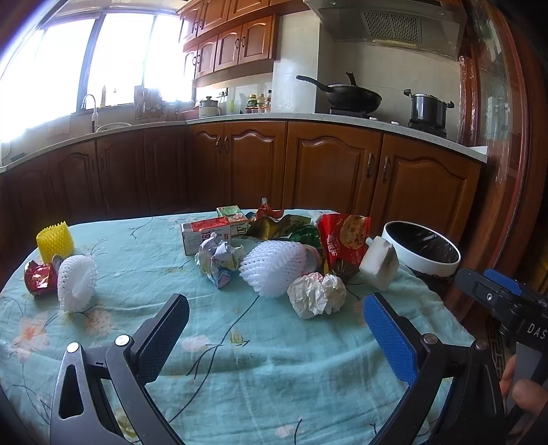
- How far is point x=424, y=365 from where the picture was taken?
Options: 0.6 inches | 1.1 inches | 2.0 inches | 3.6 inches
- 2.0 inches
- What's the camera's distance to point x=371, y=266?
Options: 73.5 inches | 18.3 inches | 36.7 inches | 9.1 inches
- 9.1 inches
- At what distance from the camera does point x=445, y=284 appear?
Options: 35.9 inches | 7.2 inches | 21.0 inches | 12.3 inches
- 12.3 inches
- Find the distance between point x=311, y=79 and the camera.
Options: 32.5 inches | 20.2 inches | 84.4 inches | 52.4 inches
- 32.5 inches
- Could you tell me how far apart point x=162, y=119 and point x=319, y=350 really are?
Options: 44.3 inches | 25.6 inches | 76.5 inches
- 76.5 inches
- Work out how far point x=162, y=119 is from the camera's viewpoint.
Options: 79.2 inches | 39.4 inches | 55.9 inches
- 55.9 inches
